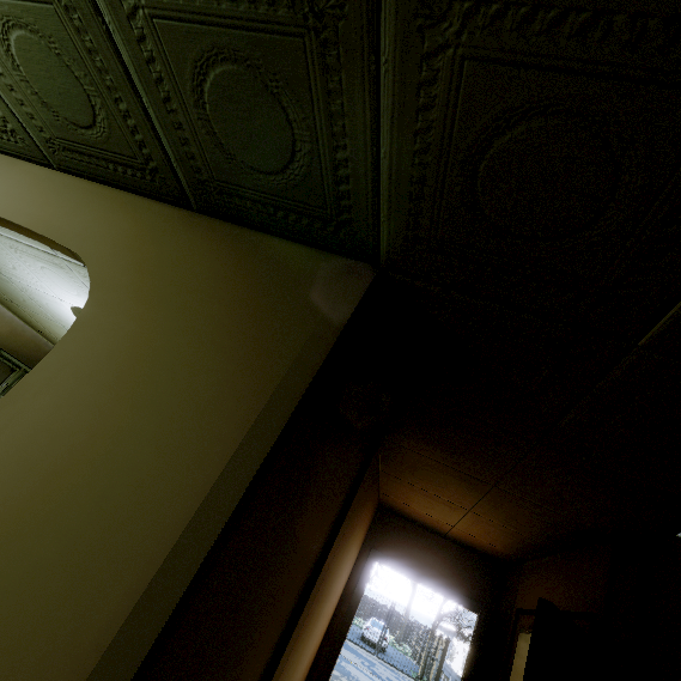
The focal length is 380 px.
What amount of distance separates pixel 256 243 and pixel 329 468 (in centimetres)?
121

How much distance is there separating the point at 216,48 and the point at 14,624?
173 cm

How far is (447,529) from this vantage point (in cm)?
487

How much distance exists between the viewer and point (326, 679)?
14.9 ft

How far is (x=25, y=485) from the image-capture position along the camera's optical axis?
1240 mm

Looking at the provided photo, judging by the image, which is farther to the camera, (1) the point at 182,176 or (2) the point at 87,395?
(1) the point at 182,176

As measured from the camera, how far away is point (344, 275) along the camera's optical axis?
5.40ft

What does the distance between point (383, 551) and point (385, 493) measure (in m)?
1.12

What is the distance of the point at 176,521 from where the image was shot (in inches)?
44.6

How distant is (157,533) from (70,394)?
25.5 inches

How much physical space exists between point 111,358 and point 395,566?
16.6ft

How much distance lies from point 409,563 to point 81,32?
5.93 m

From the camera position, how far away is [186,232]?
6.21 feet

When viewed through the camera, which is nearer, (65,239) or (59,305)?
(65,239)

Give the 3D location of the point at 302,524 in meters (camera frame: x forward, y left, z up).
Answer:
(1.92, 0.19, -0.94)

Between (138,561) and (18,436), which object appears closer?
(138,561)

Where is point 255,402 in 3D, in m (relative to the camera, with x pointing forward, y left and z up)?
(1.34, 0.29, -0.22)

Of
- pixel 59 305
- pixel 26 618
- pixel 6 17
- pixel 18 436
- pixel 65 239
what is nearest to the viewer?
pixel 26 618

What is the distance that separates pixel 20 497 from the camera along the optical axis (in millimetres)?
1218

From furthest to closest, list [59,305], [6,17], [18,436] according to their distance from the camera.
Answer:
1. [59,305]
2. [6,17]
3. [18,436]

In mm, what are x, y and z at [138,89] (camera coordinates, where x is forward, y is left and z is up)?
(1523, 761, 947)

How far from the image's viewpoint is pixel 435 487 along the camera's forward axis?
146 inches

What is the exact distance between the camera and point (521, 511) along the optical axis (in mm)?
3133
